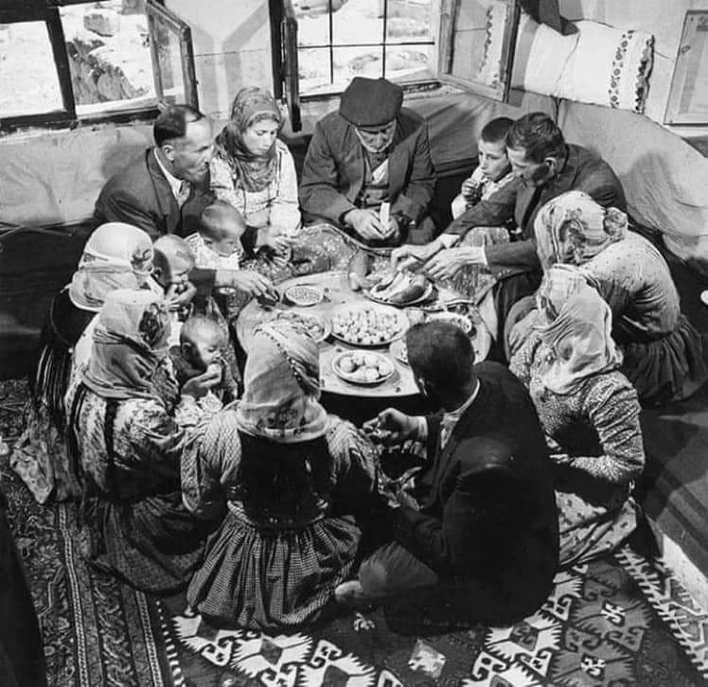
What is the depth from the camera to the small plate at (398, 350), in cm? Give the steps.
Opposite edges: (402, 338), (402, 364)
Real size across the view ≈ 11.4 cm
Size in the image = 364 - 338 = 26 px
Focal length ≈ 900 px
Depth = focal length × real size / size in the image = 900 × 11.4 / 26 = 394.6 cm
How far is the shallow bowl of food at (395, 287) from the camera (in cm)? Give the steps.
Opposite edges: (367, 297), (430, 281)
Real size across the view ≈ 32.0 cm
Size in the image = √((430 - 367)² + (297 - 281)²) = 65 px
Depth = focal length × real size / size in the image = 900 × 32.0 / 65 = 443.1 cm
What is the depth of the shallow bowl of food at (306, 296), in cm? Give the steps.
Opposite edges: (283, 294), (324, 294)
Real size across the view ≈ 20.5 cm
Size in the image = 324 - 283 = 41 px
Depth = focal length × real size / size in the image = 900 × 20.5 / 41 = 450.0 cm
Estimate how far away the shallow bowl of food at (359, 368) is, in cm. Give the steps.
Opposite edges: (331, 365), (394, 371)
Real size across the view ≈ 27.6 cm
Size in the image = √((394 - 331)² + (371 - 365)²) = 63 px
Depth = focal length × real size / size in the image = 900 × 27.6 / 63 = 394.3 cm
